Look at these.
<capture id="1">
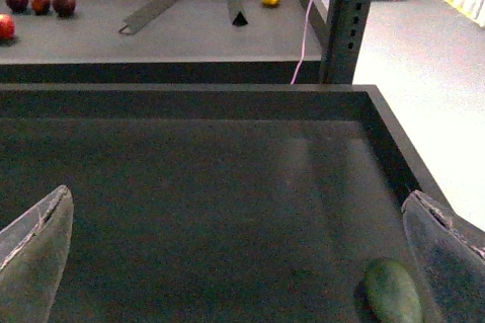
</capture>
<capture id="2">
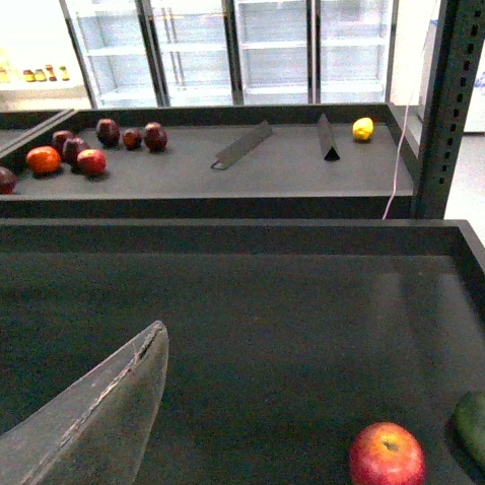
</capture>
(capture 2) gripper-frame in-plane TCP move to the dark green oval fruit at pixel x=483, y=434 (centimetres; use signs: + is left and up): [-19.7, -33.7]
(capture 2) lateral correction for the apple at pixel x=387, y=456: right
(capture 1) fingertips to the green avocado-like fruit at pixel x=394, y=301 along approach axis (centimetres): 20.5
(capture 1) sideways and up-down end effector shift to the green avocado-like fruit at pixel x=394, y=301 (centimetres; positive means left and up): [-20.2, -33.5]
